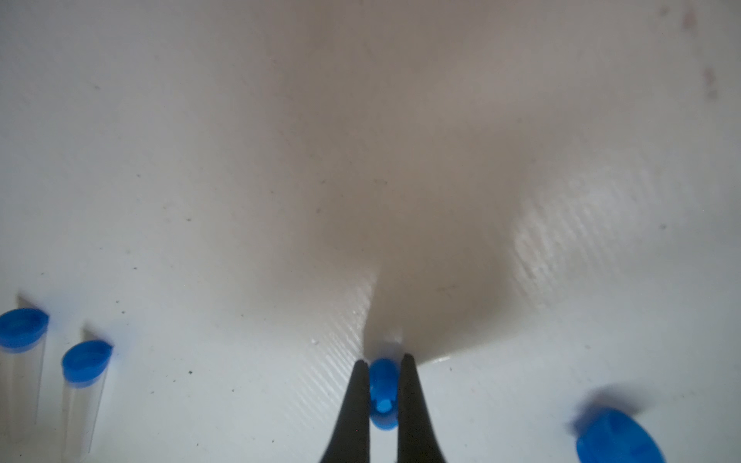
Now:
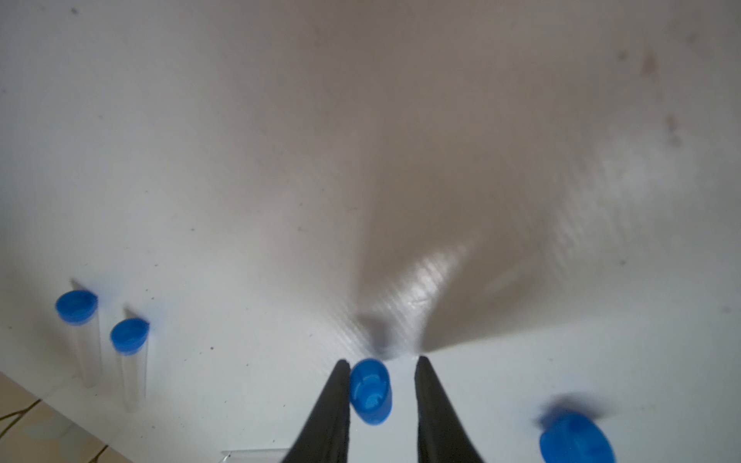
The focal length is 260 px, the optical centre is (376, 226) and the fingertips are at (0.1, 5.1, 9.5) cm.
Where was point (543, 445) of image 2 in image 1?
[581, 452]
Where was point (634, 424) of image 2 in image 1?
[676, 415]
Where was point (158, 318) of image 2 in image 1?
[126, 339]
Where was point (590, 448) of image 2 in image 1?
[634, 448]
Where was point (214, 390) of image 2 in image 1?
[184, 428]
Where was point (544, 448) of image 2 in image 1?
[583, 455]
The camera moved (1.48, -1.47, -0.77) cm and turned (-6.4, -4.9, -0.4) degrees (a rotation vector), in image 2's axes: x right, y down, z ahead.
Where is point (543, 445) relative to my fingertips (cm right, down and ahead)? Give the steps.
Same point in image 1: (581, 452)
Lens distortion: small
With the camera's turn undone = (581, 452) rotated by (6.4, 4.9, 0.4) degrees = (598, 420)
Shift in x = 598 - 543 = 55 px
Pixels from centre = 598 - 376 = 222 px
Depth = (focal length * move right - pixels from centre * move ahead) / shift = (260 * 1.48 - 222 * (-0.77)) / 55 = (384.8 - (-170.94)) / 55 = 555.74 / 55 = 10.1 cm
Right of the camera ~ 6.5 cm
Down from the camera ~ 8.0 cm
From the fingertips = (right, down, depth) - fingertips = (6.5, 8.0, 10.1) - (0.1, 5.1, 9.5) = (6.4, 2.9, 0.6) cm
Between the fingers? no
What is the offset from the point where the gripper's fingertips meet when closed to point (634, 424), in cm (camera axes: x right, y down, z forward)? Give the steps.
Same point in image 1: (676, 415)
Lens distortion: small
With the camera's turn undone = (676, 415) rotated by (6.4, 4.9, 0.4) degrees = (706, 393)
Shift in x = 706 - 634 = 72 px
Pixels from centre = 706 - 376 = 330 px
Depth = (focal length * move right - pixels from centre * move ahead) / shift = (260 * 1.48 - 330 * (-0.77)) / 72 = (384.8 - (-254.1)) / 72 = 638.9 / 72 = 8.9 cm
Right of the camera ~ 8.8 cm
Down from the camera ~ 6.4 cm
From the fingertips = (right, down, depth) - fingertips = (8.8, 6.4, 8.9) - (0.1, 5.1, 9.5) = (8.7, 1.3, -0.6) cm
Between the fingers? no
